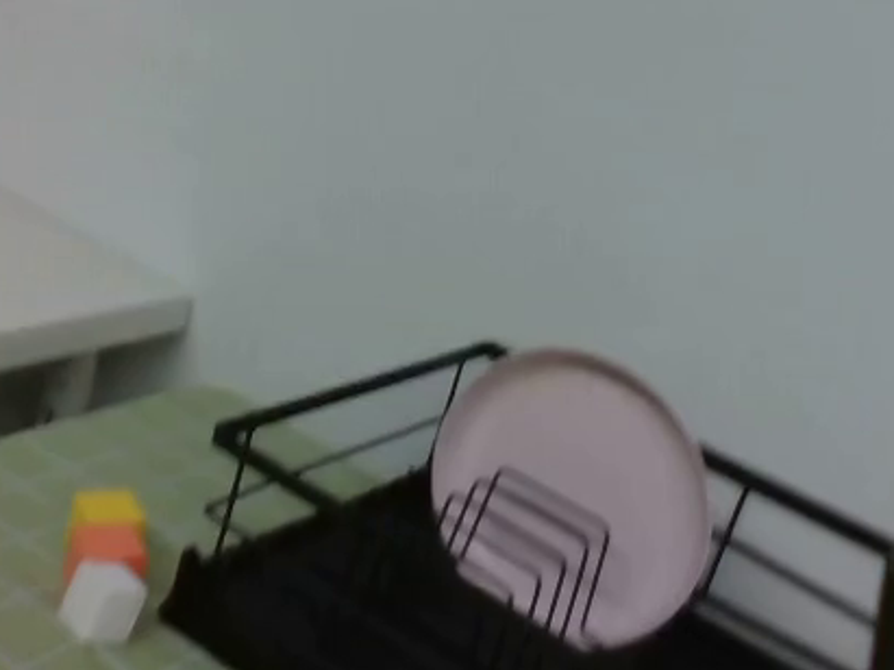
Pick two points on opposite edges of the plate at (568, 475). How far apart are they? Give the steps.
Actual size ≈ 18.8 cm
Edge pixels: (446, 414), (703, 570)
Size in the image = sqrt((703 - 446)^2 + (570 - 414)^2) = 301 px
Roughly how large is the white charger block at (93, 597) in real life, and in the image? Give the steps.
Actual size ≈ 4.1 cm
Edge pixels: (68, 585), (136, 619)
Size in the image = sqrt((136 - 68)^2 + (619 - 585)^2) = 76 px
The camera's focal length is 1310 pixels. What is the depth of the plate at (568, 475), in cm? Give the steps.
Depth = focal length * actual size / size in the image = 1310 * 18.8 / 301 = 81.8 cm
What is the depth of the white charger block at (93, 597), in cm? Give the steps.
Depth = focal length * actual size / size in the image = 1310 * 4.1 / 76 = 70.7 cm
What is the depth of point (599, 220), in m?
0.89
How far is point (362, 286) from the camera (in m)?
1.01
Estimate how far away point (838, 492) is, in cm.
83.1
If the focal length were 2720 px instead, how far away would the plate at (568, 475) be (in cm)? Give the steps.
Depth = focal length * actual size / size in the image = 2720 * 18.8 / 301 = 169.9 cm
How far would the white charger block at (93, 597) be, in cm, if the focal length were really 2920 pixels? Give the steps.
Depth = focal length * actual size / size in the image = 2920 * 4.1 / 76 = 157.5 cm
